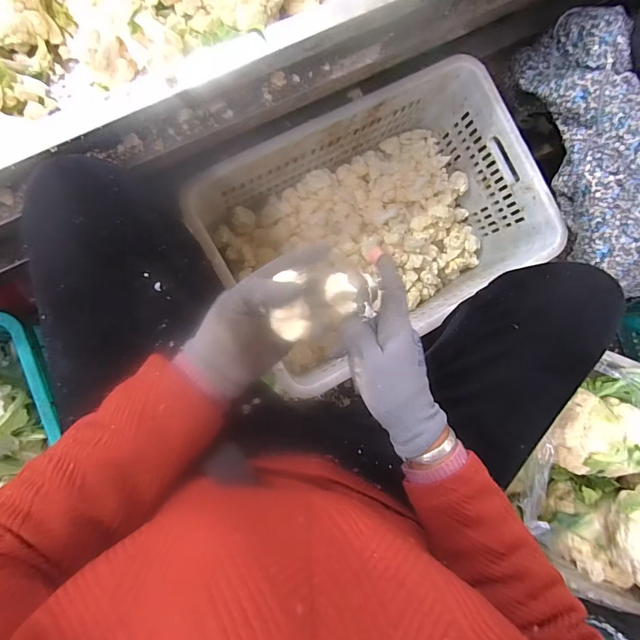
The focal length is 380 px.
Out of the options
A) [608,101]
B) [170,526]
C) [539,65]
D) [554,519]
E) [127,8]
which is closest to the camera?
[170,526]

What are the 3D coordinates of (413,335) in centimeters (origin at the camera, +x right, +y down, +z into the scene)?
(7.9, 1.3, 32.4)

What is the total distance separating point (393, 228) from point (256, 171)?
0.289 meters

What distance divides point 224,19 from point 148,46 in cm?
8.5

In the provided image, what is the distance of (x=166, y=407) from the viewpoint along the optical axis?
30.9 centimetres

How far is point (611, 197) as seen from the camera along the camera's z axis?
50.5 centimetres

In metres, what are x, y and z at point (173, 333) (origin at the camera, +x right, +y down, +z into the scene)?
(-0.145, 0.013, 0.377)

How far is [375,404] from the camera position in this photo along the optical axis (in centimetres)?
31.1

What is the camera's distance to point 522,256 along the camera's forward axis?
2.280 ft

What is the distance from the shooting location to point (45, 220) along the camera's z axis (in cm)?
33.7

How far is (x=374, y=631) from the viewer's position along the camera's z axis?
0.151 meters

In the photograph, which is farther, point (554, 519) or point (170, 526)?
point (554, 519)

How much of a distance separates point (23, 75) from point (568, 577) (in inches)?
38.92

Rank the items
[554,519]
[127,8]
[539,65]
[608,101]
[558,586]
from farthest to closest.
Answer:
[554,519]
[539,65]
[608,101]
[127,8]
[558,586]

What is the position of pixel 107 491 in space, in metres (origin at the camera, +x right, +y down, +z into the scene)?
(-0.158, 0.128, 0.285)

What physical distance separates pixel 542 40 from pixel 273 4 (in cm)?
47.2

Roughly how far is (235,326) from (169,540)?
176 millimetres

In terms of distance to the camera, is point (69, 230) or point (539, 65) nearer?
point (69, 230)

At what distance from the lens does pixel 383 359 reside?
0.313 m

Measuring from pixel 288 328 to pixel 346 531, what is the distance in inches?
7.33

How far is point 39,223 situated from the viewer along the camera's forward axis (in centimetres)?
34.0

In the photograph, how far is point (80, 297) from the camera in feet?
1.131

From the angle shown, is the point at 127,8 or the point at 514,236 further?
the point at 514,236
